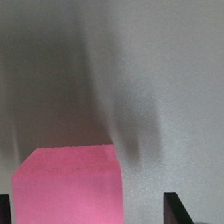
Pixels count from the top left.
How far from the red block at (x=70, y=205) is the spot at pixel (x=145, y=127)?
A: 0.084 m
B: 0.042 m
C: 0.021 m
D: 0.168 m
A: 0.084 m
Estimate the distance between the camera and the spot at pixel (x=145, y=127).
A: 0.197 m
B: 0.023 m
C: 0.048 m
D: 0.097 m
A: 0.197 m
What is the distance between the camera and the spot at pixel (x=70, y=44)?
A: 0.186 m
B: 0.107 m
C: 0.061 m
A: 0.186 m
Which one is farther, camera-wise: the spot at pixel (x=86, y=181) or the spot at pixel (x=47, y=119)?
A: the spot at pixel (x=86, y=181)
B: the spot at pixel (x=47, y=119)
B: the spot at pixel (x=47, y=119)
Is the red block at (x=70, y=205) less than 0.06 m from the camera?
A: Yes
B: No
B: No
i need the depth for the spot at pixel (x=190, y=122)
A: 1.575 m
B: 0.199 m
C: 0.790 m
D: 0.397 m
B: 0.199 m
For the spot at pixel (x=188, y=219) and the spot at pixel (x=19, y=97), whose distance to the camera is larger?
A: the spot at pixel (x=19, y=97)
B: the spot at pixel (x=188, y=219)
A: the spot at pixel (x=19, y=97)
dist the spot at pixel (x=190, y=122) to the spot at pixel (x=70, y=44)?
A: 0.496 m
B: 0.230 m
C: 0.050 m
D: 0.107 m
D: 0.107 m
